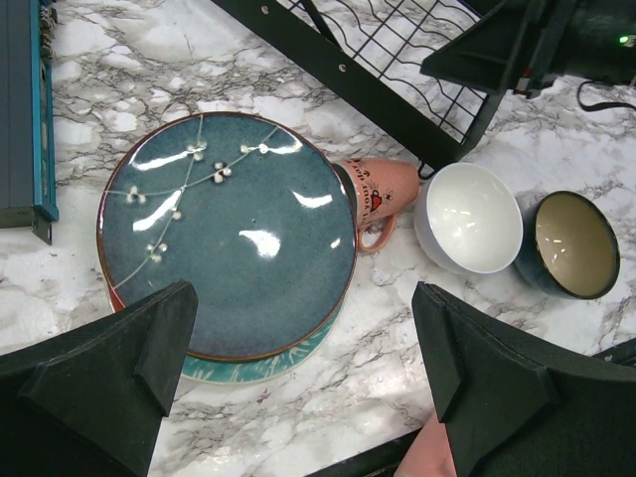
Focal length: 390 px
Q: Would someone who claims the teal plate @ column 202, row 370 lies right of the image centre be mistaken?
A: Yes
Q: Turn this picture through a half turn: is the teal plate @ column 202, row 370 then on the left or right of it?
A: Right
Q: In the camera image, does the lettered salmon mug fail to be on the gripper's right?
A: No
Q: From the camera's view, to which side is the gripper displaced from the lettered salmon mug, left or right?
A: Left
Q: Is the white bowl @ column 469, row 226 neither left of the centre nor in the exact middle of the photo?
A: Yes
